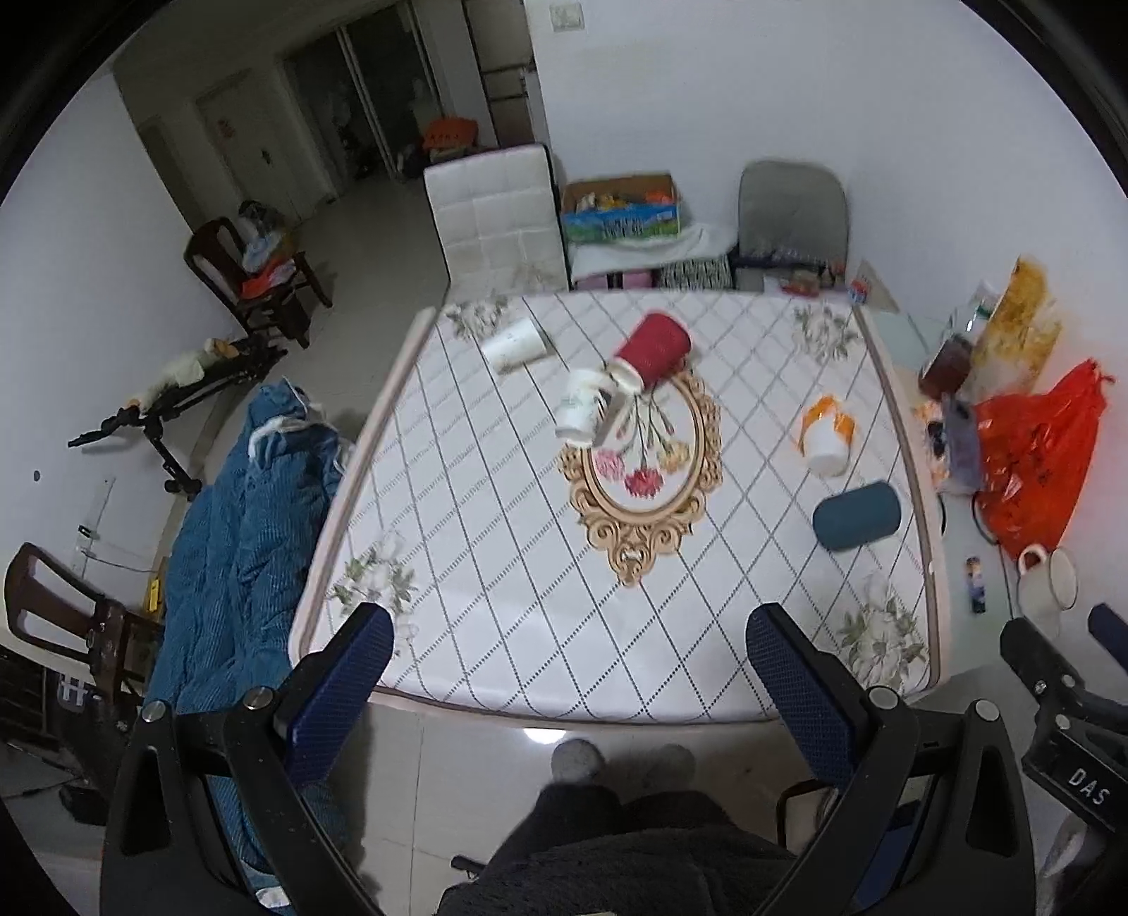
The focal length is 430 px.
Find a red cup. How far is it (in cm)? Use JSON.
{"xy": [651, 349], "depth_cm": 61.0}
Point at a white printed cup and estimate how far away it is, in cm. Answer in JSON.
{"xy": [581, 409], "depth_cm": 59.3}
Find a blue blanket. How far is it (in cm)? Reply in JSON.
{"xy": [247, 508], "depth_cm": 92.0}
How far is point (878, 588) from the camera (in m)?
0.464
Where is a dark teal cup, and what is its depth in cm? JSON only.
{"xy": [858, 514], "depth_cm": 45.6}
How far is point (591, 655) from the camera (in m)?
0.485
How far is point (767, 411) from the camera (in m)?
0.622
